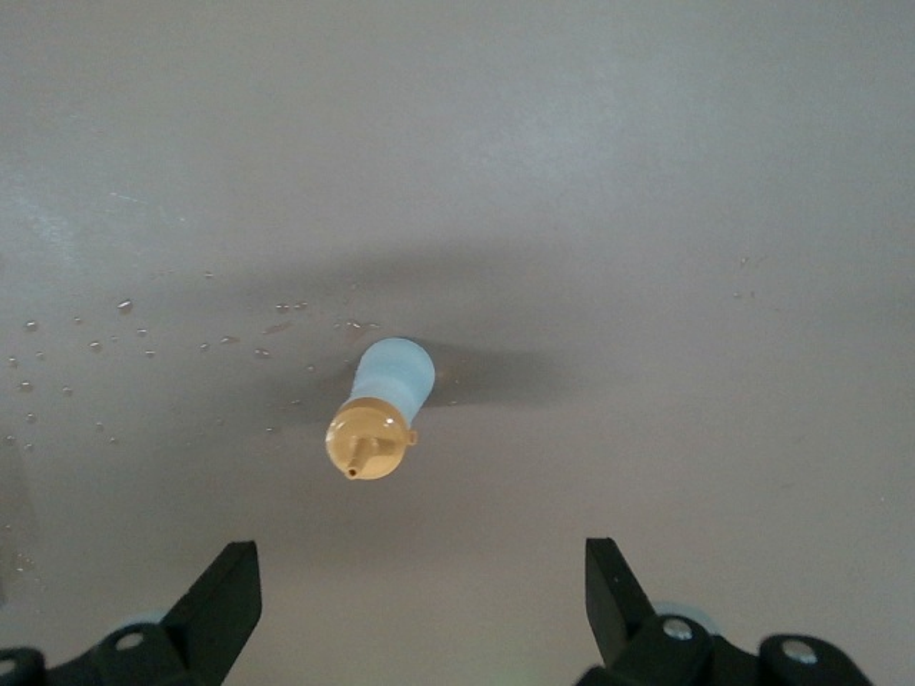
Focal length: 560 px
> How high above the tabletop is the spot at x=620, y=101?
0mm
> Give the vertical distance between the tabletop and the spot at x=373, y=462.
165mm
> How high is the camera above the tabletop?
497mm
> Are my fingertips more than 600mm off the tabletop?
No
